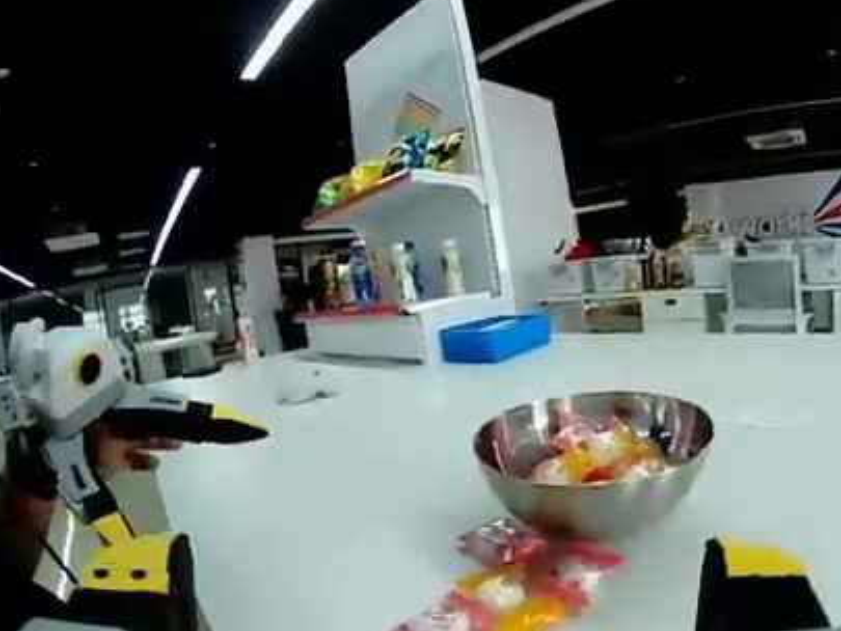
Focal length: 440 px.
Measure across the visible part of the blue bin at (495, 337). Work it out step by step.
Actual span ≈ 32.8 cm
Opposite edges: (440, 352), (552, 326)
Span in the image = √((552 - 440)² + (352 - 326)²) = 115 px
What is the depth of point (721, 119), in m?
4.030
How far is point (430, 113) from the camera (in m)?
1.433
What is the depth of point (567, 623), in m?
0.228
